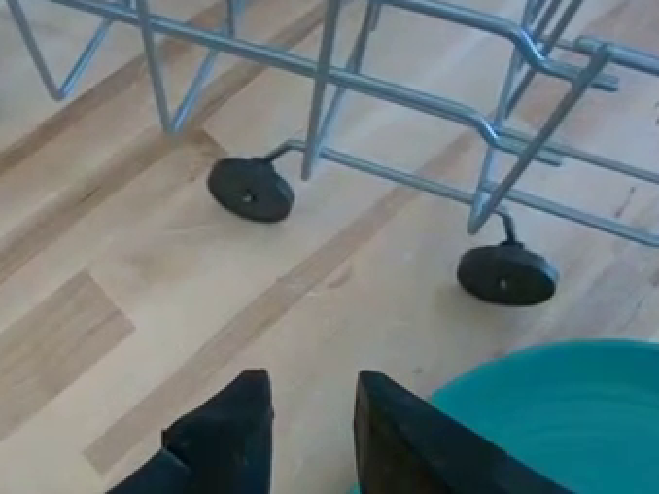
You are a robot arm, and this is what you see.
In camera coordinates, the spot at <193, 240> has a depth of 32.1 cm.
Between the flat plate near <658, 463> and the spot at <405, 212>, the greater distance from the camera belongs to the spot at <405, 212>.
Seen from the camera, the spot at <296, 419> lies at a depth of 28.9 cm.
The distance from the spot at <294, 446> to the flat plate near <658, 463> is 15.9 cm.
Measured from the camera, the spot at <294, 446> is 28.4 cm away.
